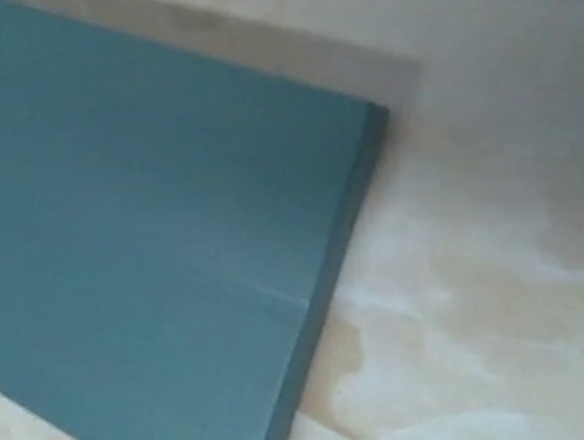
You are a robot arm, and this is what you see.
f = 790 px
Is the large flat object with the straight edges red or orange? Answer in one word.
Teal
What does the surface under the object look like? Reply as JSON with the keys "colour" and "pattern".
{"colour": "cream and beige", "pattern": "marbled"}
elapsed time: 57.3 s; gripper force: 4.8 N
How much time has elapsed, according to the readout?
57.3 seconds
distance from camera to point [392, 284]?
165 millimeters
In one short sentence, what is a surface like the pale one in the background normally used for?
It is normally used for resting things on.
